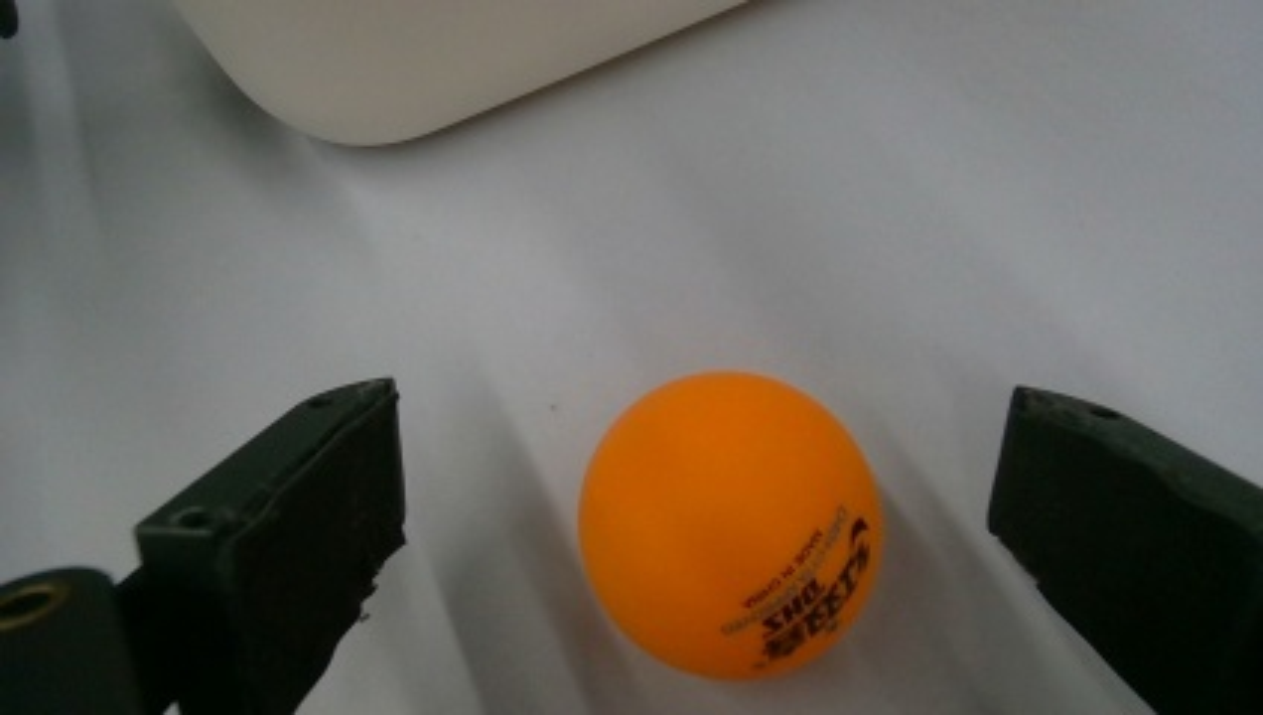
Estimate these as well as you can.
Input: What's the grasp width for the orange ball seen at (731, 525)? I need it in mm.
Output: roughly 37 millimeters
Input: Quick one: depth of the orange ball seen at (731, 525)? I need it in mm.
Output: roughly 71 millimeters
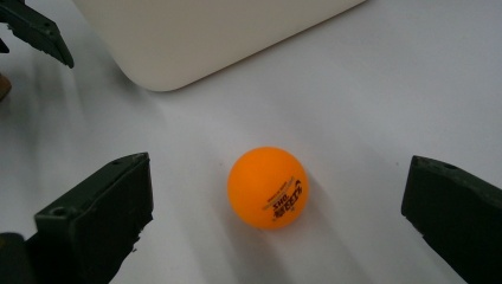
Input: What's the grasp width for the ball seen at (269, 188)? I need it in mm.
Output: roughly 38 millimeters
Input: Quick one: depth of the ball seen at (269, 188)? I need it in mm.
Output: roughly 111 millimeters
